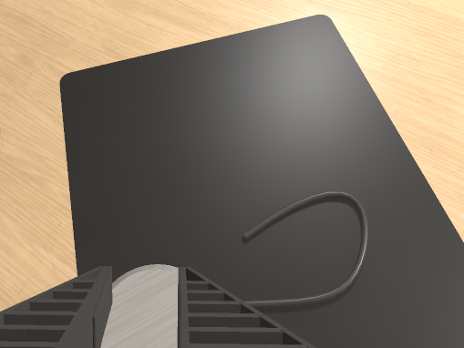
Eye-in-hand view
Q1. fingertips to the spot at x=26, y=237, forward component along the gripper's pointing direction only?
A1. 25cm.

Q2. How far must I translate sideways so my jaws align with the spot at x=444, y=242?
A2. 21cm right, roughly.

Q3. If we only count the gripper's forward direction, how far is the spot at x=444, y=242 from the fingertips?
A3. It's 21cm.

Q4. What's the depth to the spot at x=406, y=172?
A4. The spot at x=406, y=172 sits about 39cm away.

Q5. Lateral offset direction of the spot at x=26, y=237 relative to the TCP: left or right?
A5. The spot at x=26, y=237? left.

